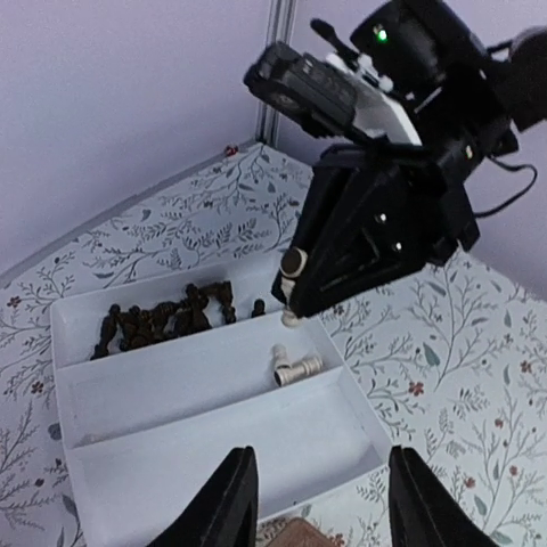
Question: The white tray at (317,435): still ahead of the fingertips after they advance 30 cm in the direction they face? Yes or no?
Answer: no

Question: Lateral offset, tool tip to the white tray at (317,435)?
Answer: 0.6 cm to the left

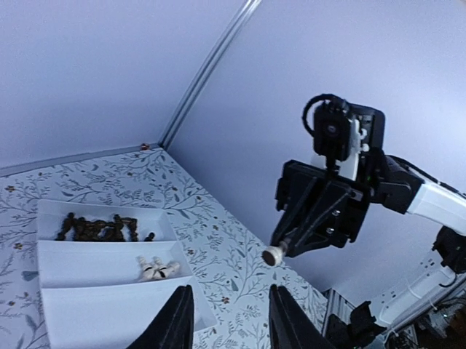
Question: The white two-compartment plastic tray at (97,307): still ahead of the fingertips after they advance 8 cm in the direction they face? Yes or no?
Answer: yes

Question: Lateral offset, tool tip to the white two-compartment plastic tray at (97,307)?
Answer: 19.8 cm to the left

